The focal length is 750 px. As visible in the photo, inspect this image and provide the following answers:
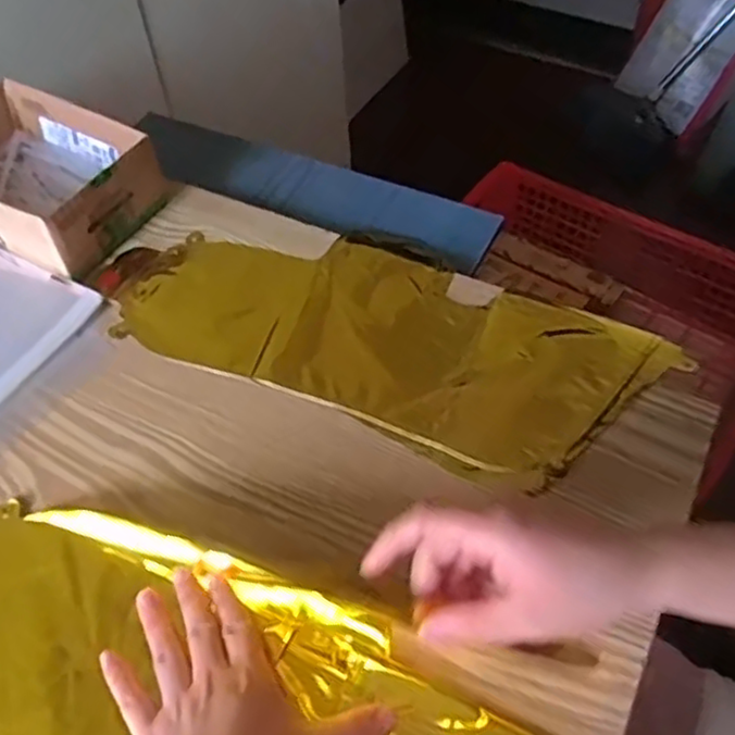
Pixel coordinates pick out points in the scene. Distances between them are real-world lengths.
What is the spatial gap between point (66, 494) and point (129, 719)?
16.1 centimetres

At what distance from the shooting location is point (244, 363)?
1.842 ft

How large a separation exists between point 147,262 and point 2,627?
0.306 metres

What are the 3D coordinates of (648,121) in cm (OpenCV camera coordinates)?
(74.6, -65.4, 197.8)

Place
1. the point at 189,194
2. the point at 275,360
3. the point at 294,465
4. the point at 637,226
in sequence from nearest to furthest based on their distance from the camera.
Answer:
the point at 294,465, the point at 275,360, the point at 189,194, the point at 637,226

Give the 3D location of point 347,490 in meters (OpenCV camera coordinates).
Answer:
(-0.013, 0.081, 0.492)

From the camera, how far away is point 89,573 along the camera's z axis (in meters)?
0.462

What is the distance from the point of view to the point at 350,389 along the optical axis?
0.544m

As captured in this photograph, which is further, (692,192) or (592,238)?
(692,192)

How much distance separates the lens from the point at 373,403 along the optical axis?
0.535m

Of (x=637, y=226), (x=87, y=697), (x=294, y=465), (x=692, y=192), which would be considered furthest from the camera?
(x=692, y=192)

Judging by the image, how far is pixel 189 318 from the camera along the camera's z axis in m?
0.588

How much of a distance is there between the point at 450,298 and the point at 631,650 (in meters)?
0.288

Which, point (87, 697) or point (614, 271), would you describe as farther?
point (614, 271)

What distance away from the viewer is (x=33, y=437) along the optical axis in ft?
1.735

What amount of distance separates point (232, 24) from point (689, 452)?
139.7cm

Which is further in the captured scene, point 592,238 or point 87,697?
point 592,238

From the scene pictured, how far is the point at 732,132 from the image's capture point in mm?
1873

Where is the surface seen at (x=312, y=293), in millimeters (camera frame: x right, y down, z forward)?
(-45, -60, 605)

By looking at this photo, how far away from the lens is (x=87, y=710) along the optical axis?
16.30 inches

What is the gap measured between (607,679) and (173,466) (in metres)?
0.302

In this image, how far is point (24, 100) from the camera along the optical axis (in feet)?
2.256

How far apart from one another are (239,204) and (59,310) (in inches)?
7.09
